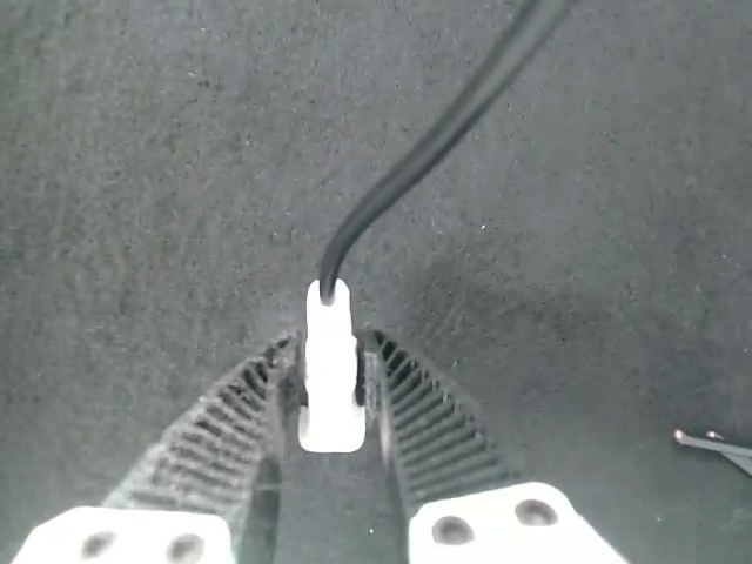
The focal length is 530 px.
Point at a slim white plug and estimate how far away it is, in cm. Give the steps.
Position in the image: (329, 388)
Edges: (304, 366), (357, 366)
Apparent span = 357 - 304 = 53 px
True span ≈ 1.2 cm
Distance = focal length * true span / apparent span = 530 * 1.2 / 53 = 12.0 cm
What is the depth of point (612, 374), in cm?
17.0
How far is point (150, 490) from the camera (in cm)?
8.2
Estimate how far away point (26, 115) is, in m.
0.164
